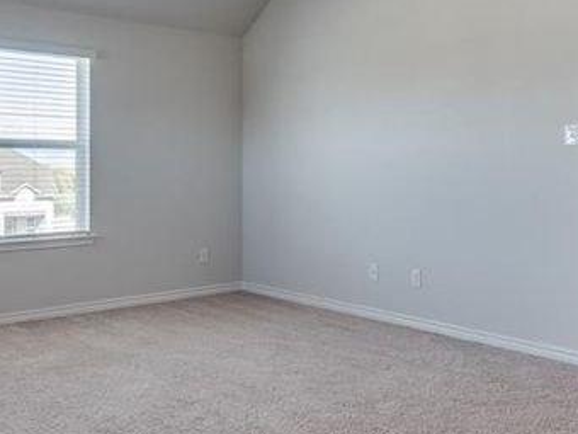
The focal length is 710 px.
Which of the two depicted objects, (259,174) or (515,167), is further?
(259,174)

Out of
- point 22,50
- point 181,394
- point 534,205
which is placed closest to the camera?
point 181,394

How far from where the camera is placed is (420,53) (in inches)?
195

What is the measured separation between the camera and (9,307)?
17.4 feet

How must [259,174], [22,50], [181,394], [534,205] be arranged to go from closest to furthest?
[181,394] → [534,205] → [22,50] → [259,174]

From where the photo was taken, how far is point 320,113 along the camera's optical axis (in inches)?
227

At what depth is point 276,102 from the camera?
6.20 meters

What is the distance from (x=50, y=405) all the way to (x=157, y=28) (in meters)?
3.55

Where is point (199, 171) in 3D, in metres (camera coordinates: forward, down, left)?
(6.33, -0.43, 0.81)

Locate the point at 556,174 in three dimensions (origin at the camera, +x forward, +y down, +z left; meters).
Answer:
(4.22, -0.26, -1.58)

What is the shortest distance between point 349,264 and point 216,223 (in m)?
1.45

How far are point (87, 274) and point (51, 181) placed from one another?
31.7 inches

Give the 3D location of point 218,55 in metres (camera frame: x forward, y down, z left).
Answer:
(6.37, -1.49, 0.65)

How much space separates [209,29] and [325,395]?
12.3 ft

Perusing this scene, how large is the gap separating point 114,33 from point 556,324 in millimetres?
3974

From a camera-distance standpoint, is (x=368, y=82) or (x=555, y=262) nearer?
(x=555, y=262)

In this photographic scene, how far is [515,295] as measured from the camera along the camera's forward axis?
14.7 ft

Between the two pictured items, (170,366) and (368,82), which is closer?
(170,366)

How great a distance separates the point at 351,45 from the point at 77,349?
9.81 ft

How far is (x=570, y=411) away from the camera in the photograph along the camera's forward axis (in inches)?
135

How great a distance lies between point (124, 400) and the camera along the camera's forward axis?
357 centimetres

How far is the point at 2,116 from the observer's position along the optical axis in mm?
5207

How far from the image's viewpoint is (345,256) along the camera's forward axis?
564 centimetres
